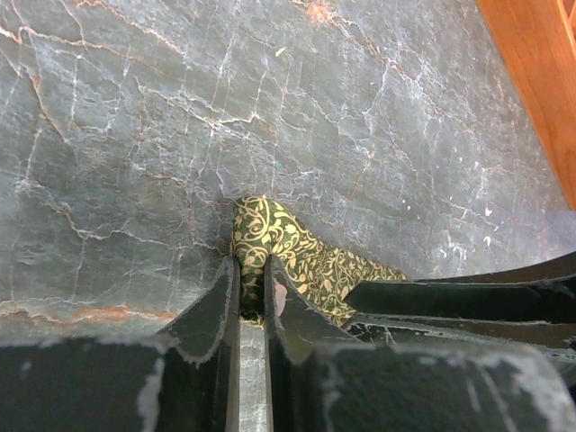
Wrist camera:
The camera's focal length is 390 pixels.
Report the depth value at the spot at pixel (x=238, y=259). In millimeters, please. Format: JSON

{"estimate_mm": 136}

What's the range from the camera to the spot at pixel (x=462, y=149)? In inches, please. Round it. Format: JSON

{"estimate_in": 12}

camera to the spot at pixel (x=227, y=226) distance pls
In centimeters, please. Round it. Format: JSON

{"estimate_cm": 17}

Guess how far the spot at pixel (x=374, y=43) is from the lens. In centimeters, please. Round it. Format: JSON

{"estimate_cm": 24}

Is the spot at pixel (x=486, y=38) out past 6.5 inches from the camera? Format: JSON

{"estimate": true}

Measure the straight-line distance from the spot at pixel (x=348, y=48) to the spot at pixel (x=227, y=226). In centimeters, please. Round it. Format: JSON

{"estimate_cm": 13}

